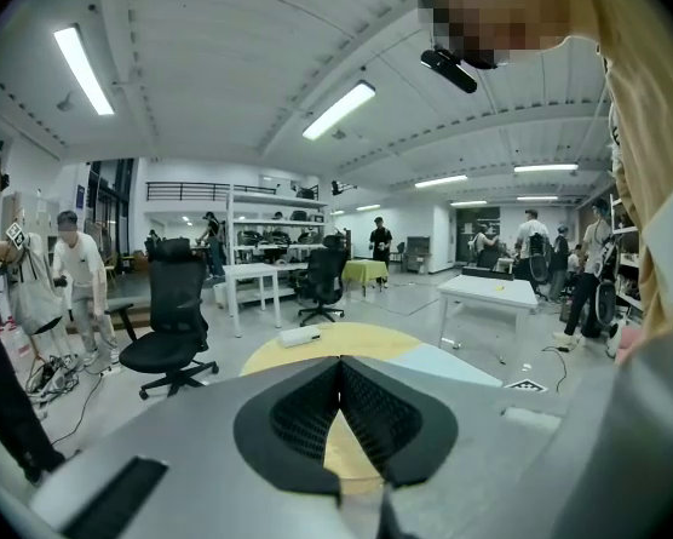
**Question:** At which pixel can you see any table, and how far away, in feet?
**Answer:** x=318, y=345, 2.0 feet

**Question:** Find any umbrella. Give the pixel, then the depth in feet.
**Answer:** I can't tell, because I don't see any umbrella.

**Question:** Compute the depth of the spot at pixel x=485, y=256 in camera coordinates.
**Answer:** 8.6 feet.

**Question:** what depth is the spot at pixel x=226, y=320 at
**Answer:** 7.3 feet.

